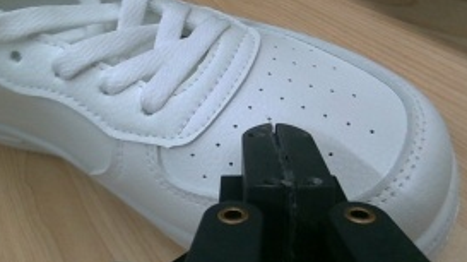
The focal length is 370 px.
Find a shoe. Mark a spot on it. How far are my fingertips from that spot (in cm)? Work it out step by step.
Where the fingertips would meet: at (273, 158), depth ≈ 11.2 cm
Shoe: at (125, 84), depth ≈ 13.1 cm
Ahead = object depth - fingertip depth = 13.1 - 11.2 = 1.9 cm
Right of the fingertips ≈ -5.0 cm
Down from the fingertips ≈ -2.5 cm
Distance = √(ahead² + right² + down²) = √(1.9² + (-5.0)² + (-2.5)²) = 5.9 cm
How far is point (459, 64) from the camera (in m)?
0.183
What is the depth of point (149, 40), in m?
0.151
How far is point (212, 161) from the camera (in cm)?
11.5
